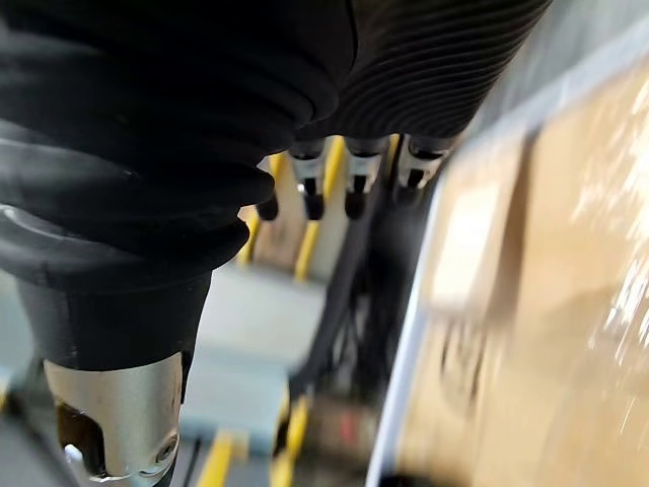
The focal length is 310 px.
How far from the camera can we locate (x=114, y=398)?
6.1cm

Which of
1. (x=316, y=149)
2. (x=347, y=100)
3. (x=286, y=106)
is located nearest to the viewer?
(x=286, y=106)

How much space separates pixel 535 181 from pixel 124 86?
28.7 centimetres

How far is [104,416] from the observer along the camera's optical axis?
62 millimetres

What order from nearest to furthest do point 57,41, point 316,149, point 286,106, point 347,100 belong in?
point 57,41
point 286,106
point 347,100
point 316,149

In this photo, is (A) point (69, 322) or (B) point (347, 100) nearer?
(A) point (69, 322)

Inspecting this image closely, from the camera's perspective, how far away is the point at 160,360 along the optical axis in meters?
0.06

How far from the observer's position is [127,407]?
0.208ft

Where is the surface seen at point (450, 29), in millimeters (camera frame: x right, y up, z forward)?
(25, 43, 58)

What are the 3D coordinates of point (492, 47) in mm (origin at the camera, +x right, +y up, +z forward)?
(35, 42, 61)

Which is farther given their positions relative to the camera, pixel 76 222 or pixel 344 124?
pixel 344 124

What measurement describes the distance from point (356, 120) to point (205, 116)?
0.05 metres

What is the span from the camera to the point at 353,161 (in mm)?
140

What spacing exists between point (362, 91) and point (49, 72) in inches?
2.41

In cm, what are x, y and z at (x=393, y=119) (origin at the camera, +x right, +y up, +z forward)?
(2.2, 3.9, 8.6)

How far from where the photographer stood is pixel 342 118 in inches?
3.48

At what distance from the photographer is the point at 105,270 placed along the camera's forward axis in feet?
0.16

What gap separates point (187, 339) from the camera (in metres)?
0.07

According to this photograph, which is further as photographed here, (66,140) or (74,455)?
(74,455)

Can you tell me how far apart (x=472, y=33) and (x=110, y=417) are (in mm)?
105

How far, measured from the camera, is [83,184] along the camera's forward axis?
0.04 m

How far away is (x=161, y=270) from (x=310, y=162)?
10.6cm
